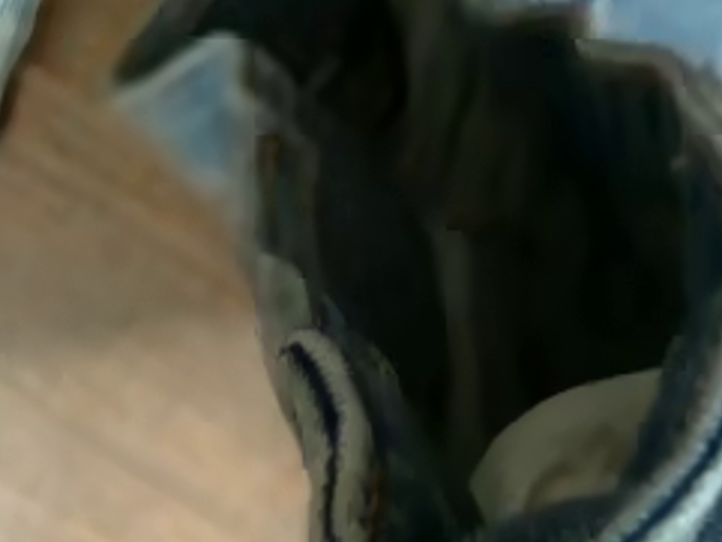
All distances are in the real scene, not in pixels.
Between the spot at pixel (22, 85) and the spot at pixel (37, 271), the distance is 4.6cm.
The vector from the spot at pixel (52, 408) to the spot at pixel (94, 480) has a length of 2.3cm.
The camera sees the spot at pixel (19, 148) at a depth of 24.4cm.
